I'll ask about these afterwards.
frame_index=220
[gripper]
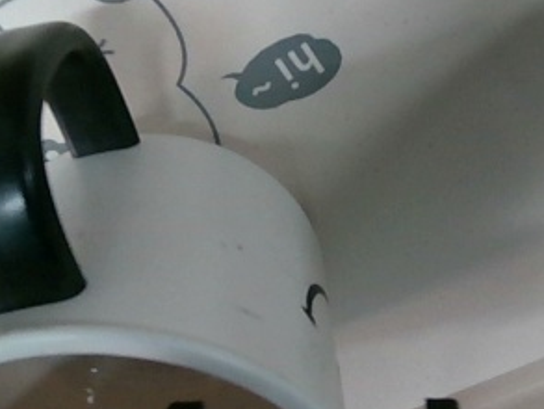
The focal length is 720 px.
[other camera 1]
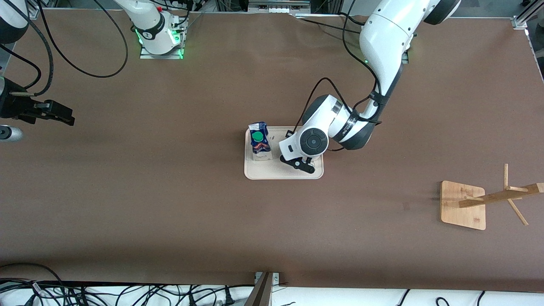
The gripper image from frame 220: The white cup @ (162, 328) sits 11.4 centimetres from the camera.
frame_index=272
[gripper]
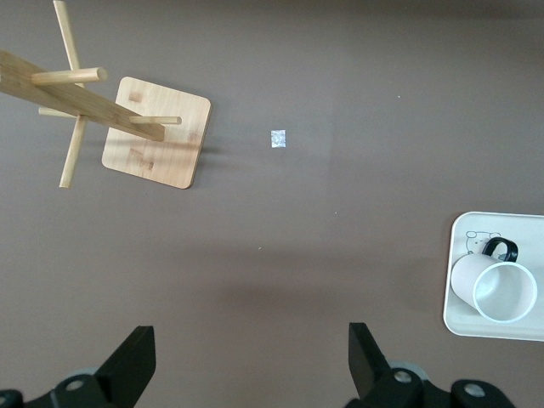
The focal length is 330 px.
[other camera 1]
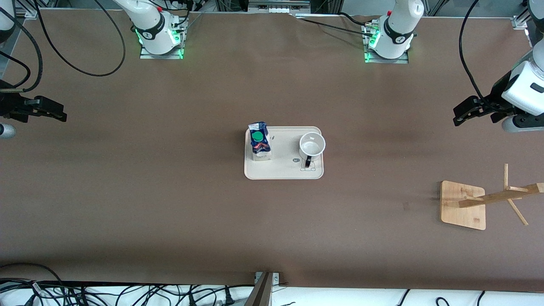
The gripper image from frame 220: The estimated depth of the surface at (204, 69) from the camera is 18.0 centimetres.
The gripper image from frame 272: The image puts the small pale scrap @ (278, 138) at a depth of 56.8 centimetres.
